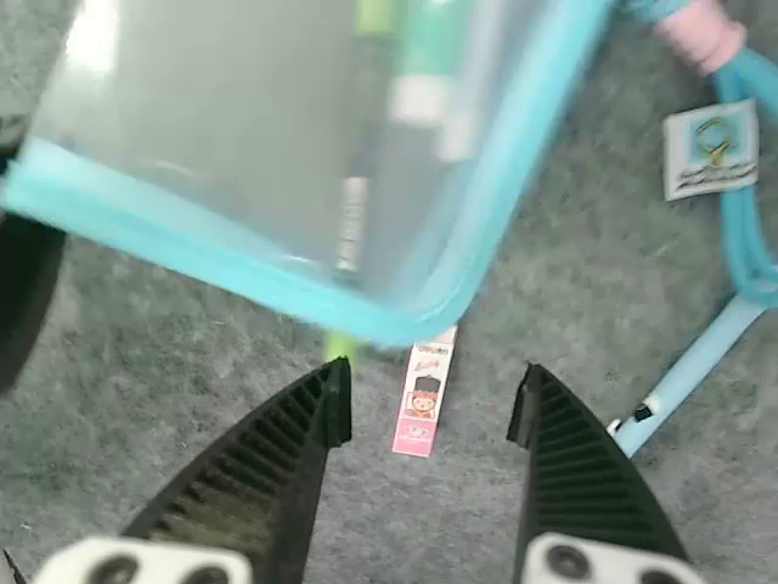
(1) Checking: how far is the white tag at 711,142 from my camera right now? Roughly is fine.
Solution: 0.20m
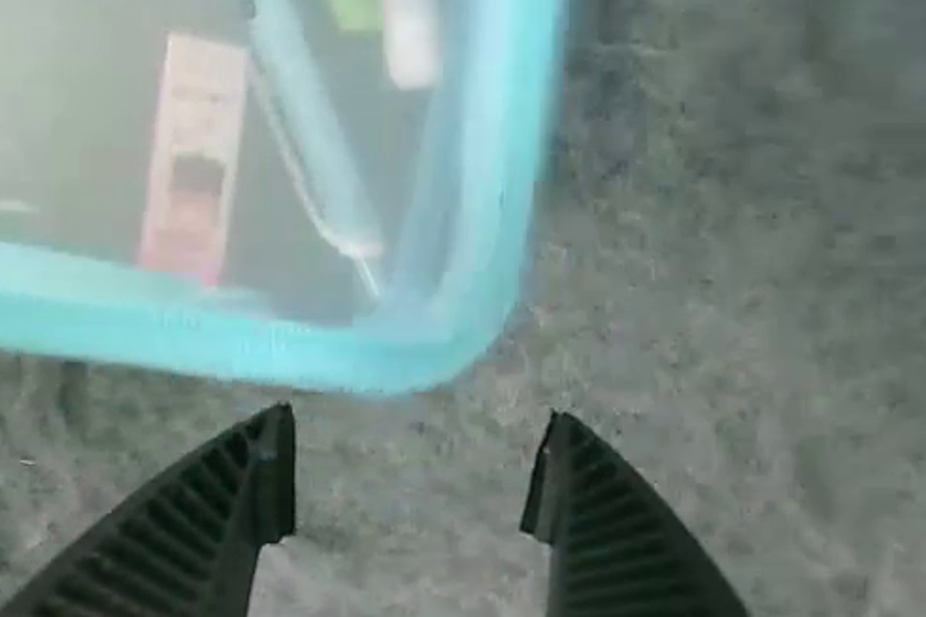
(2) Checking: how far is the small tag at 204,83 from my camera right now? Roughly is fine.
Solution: 0.21m
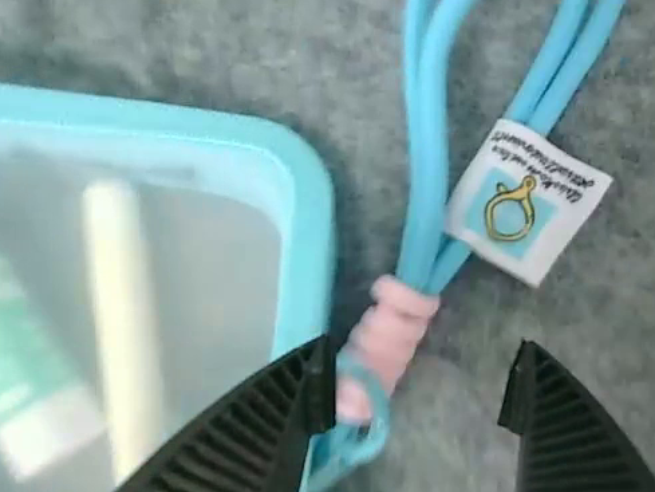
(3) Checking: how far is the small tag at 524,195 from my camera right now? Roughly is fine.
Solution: 0.14m
